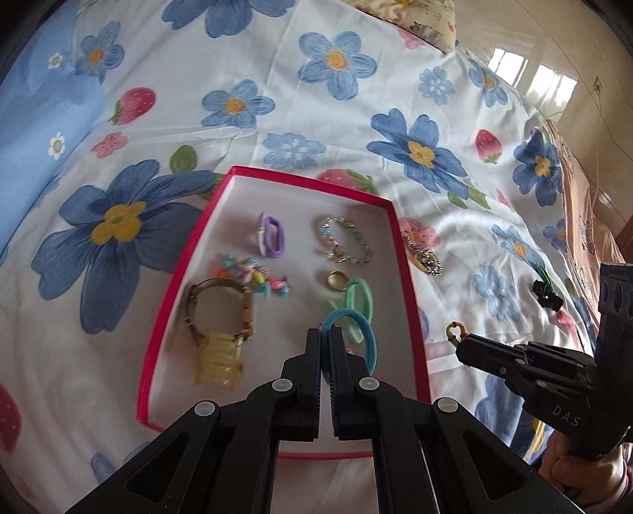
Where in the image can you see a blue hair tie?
(357, 328)

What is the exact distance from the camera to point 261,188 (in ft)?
0.999

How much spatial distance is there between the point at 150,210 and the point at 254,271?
0.168 m

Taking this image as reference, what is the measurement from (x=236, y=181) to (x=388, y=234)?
7.96 inches

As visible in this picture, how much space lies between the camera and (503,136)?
1.813 ft

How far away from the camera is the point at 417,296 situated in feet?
0.864

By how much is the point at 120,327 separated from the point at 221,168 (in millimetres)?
264

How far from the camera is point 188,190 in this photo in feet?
0.941

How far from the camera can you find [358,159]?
44.1 cm

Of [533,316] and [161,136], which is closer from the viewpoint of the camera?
[533,316]

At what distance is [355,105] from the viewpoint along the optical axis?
47.8 centimetres

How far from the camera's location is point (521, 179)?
59.2cm

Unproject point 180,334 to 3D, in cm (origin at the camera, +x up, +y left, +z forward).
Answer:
(-6.0, 10.8, 17.3)

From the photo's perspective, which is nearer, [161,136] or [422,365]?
[422,365]

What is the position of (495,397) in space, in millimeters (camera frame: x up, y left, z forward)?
(-148, -192, 187)

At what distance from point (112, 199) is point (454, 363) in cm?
47.1

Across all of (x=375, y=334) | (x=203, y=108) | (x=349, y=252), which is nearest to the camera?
(x=375, y=334)

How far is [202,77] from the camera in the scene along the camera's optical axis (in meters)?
0.373

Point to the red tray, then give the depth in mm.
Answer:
(172, 286), 173 mm
